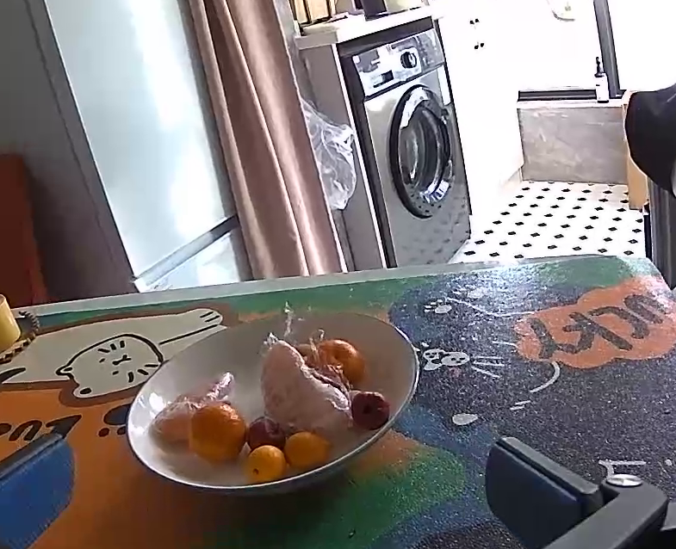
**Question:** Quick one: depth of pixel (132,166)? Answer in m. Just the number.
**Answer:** 1.195

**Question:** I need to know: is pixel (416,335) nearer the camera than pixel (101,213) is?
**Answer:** yes

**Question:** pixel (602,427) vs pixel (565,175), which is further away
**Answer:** pixel (565,175)

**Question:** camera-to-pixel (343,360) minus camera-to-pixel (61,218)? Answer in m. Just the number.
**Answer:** -0.785

